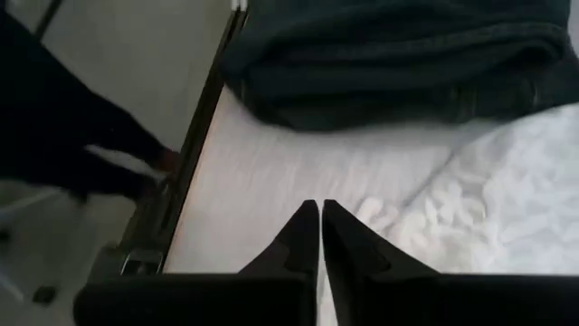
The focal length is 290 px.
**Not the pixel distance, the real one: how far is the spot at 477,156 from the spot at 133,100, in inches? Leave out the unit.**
52.7

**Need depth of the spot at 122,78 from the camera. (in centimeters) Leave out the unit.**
131.2

